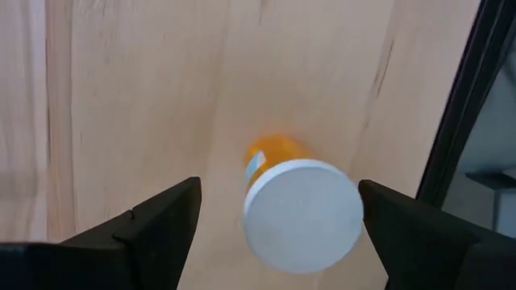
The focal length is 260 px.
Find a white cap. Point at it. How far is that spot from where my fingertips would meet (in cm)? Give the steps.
Where the fingertips would meet: pixel (284, 193), depth ≈ 11.0 cm
White cap: pixel (303, 208), depth ≈ 9.7 cm
Ahead = object depth − fingertip depth = 9.7 − 11.0 = -1.3 cm
Right of the fingertips ≈ 0.6 cm
Down from the fingertips ≈ 0.4 cm
Total distance = √(ahead² + right² + down²) = √((-1.3)² + 0.6² + 0.4²) = 1.5 cm
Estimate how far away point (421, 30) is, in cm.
14.9
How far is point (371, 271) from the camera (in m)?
0.190
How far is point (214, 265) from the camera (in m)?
0.173
